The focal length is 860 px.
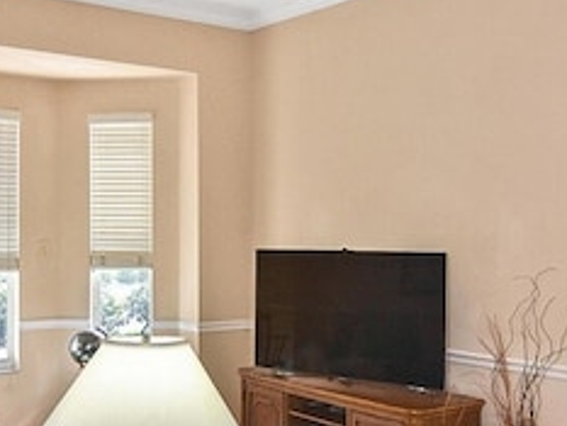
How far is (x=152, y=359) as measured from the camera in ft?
4.80

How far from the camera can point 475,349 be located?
4260mm

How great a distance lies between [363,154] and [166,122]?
1673mm

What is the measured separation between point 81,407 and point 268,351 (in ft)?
12.0

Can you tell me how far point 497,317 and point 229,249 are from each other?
211 centimetres

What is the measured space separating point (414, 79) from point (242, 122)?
4.97 ft

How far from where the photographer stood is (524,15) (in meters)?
4.10

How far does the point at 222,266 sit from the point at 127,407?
4287 millimetres

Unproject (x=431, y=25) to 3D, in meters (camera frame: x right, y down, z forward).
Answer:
(0.77, -0.97, 4.55)

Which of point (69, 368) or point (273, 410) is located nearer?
point (273, 410)

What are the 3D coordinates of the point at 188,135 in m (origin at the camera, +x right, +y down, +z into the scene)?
(-0.63, -0.51, 5.78)

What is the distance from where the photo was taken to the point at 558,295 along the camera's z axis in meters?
3.88

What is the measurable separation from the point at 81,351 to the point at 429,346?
8.22 ft

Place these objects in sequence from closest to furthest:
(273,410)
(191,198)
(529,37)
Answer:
(529,37) < (273,410) < (191,198)

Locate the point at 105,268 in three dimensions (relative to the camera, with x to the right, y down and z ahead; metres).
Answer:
(-1.26, 0.40, 6.06)

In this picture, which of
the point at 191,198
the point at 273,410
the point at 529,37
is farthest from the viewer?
the point at 191,198

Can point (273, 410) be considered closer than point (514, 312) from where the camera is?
No

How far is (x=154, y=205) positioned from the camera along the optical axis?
5.99 m

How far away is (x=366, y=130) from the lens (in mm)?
4940

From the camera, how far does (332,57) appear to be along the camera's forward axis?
5190mm

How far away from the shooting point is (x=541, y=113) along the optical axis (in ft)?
13.1

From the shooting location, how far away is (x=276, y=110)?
5.62 metres
